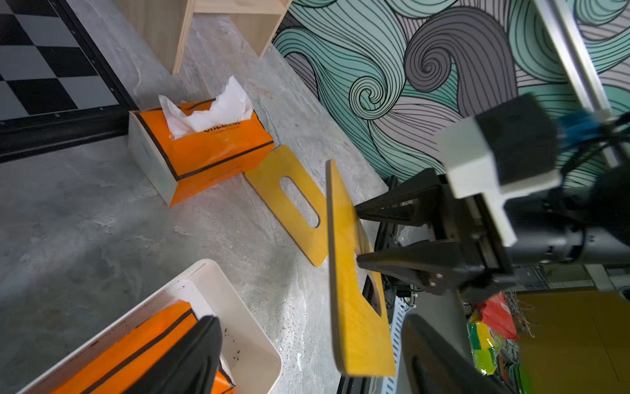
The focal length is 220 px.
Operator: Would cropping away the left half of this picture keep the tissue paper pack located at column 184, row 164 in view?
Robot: no
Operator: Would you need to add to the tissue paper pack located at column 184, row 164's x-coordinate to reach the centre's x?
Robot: yes
